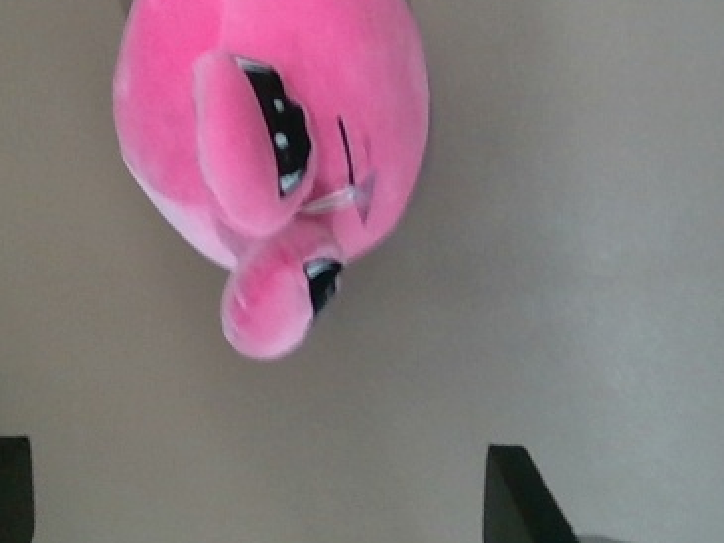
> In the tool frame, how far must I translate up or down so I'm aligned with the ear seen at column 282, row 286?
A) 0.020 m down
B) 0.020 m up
B
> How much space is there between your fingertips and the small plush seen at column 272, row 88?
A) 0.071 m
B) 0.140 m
B
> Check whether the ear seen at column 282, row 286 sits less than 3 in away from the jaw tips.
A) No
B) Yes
A
